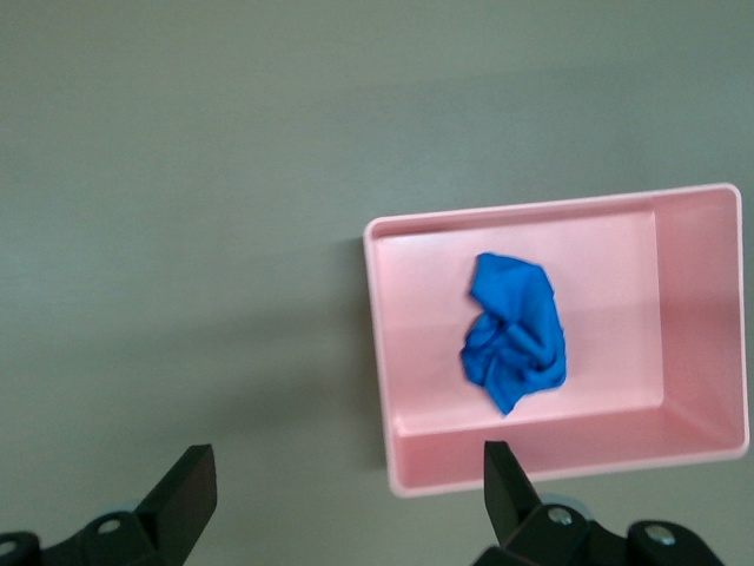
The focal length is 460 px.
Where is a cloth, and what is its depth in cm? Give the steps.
Location: (514, 334)
Opposite edges: (506, 414), (528, 262)
Span in pixels = √((528 - 506)² + (414 - 262)²) = 154 px
Real span ≈ 15.8 cm
Depth = focal length × real span / span in pixels = 460 × 15.8 / 154 = 47.2 cm
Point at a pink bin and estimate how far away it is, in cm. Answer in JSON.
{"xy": [381, 354], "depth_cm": 39.8}
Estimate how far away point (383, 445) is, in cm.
48.9
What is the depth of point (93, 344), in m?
0.468
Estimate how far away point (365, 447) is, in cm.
48.8
